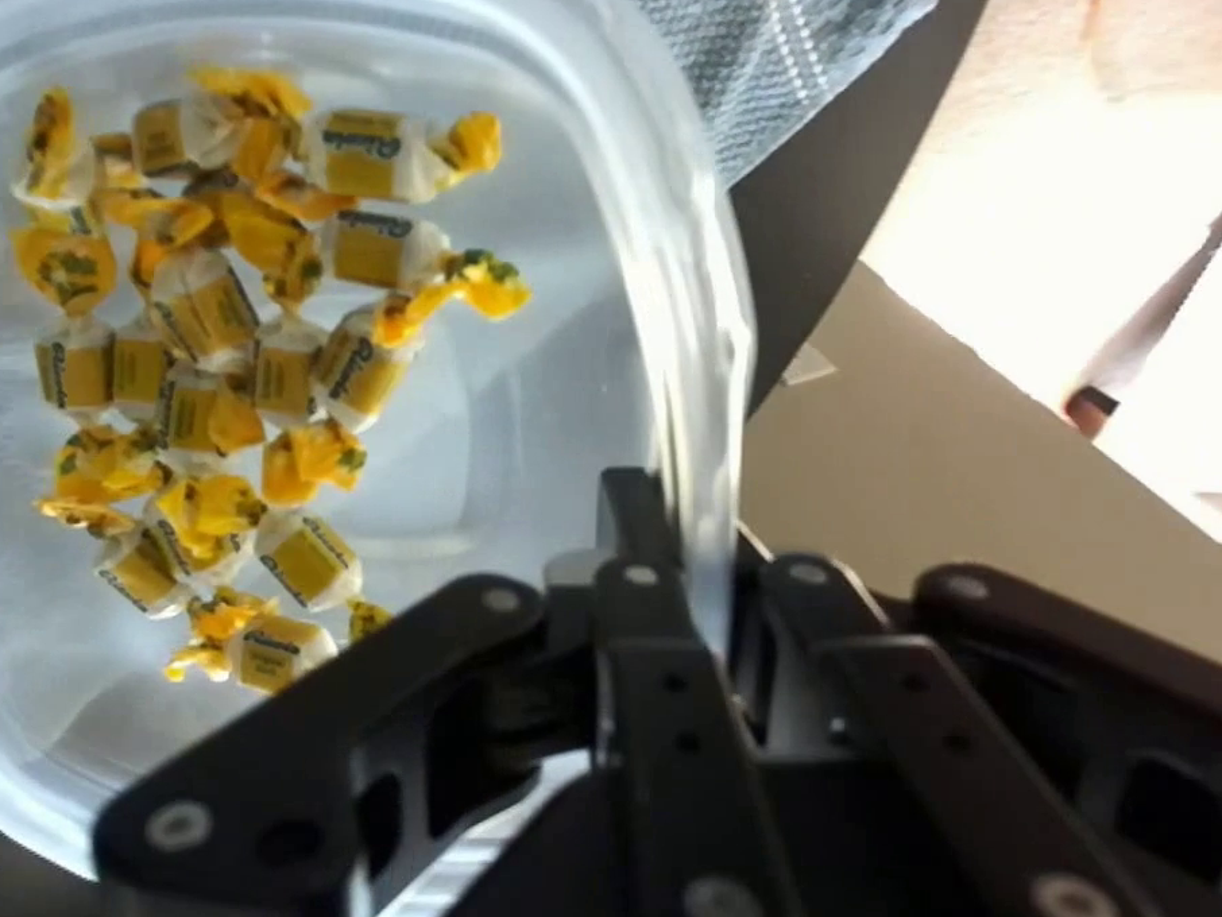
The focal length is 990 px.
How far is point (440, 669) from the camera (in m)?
0.11
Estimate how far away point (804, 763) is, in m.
0.10
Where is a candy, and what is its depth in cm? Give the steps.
Position in the image: (378, 157)
Endpoints: (398, 199), (400, 115)
Size in the image = sqrt((400 - 398)**2 + (199 - 115)**2) = 84 px
Real size ~ 1.5 cm
Distance from the camera = focal length * real size / size in the image = 990 * 1.5 / 84 = 17.7 cm
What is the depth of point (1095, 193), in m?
1.49
